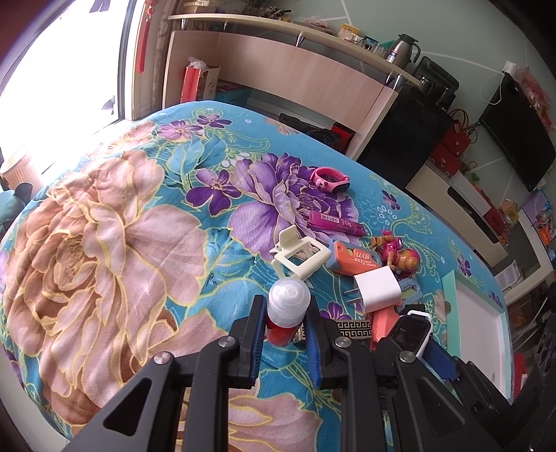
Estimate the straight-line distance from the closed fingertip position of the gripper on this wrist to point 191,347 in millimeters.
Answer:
84

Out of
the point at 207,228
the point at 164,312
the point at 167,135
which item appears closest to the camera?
the point at 164,312

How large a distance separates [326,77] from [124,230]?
4.634 ft

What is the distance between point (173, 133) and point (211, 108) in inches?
5.74

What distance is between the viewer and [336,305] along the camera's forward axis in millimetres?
209

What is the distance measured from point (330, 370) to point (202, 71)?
54.46 inches

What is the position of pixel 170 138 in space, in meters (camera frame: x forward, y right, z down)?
(0.268, -0.174, -0.165)

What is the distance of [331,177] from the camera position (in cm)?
34.2

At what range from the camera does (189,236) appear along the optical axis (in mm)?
197

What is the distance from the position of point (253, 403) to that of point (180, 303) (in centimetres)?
10.1

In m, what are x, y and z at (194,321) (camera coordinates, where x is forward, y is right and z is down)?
(0.155, -0.071, 0.062)

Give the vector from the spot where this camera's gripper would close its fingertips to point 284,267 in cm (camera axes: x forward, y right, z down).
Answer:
(6.5, 0.3, -1.4)

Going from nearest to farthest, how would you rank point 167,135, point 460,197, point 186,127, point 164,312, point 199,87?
point 164,312
point 167,135
point 186,127
point 199,87
point 460,197

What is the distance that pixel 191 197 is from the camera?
0.22 metres

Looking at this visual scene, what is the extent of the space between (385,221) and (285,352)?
266 millimetres

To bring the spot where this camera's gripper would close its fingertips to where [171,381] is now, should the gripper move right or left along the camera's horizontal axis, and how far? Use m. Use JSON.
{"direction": "left", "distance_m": 0.039}

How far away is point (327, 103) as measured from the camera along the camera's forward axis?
115.7cm

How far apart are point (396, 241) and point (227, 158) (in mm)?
265

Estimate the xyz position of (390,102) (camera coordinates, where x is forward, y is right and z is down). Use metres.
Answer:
(0.687, 0.470, -0.619)

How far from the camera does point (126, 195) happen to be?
0.622ft

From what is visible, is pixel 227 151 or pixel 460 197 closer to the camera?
pixel 227 151

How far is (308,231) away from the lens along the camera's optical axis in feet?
0.85

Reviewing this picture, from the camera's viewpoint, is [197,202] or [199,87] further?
[199,87]

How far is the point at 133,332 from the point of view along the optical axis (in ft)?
0.43

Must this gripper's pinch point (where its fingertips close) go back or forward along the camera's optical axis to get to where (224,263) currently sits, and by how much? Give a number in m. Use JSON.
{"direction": "forward", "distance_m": 0.064}

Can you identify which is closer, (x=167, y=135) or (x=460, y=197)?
(x=167, y=135)

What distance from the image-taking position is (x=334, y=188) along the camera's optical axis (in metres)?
0.31
